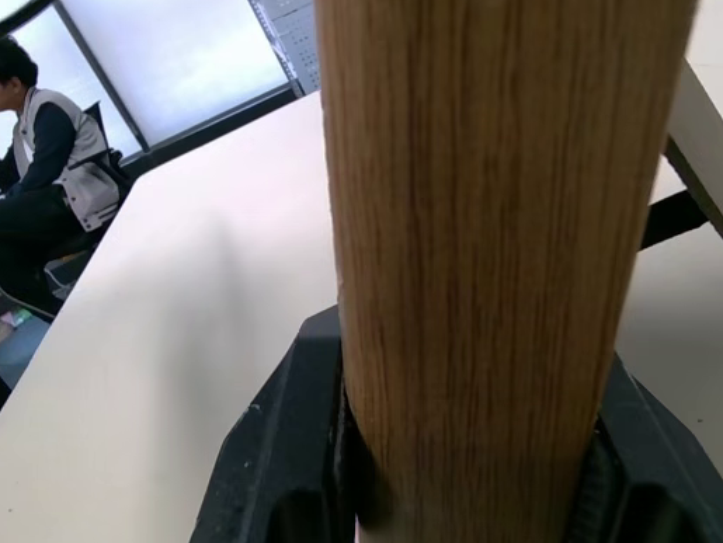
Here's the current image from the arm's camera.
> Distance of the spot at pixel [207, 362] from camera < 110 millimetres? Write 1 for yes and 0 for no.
0
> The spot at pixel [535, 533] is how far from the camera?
approx. 67 millimetres
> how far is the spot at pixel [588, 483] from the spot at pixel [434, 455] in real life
approx. 18 millimetres
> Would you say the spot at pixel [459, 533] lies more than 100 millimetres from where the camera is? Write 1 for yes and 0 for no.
0
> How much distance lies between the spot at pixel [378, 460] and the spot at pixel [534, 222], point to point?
approx. 33 millimetres
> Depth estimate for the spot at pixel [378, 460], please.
approx. 64 millimetres
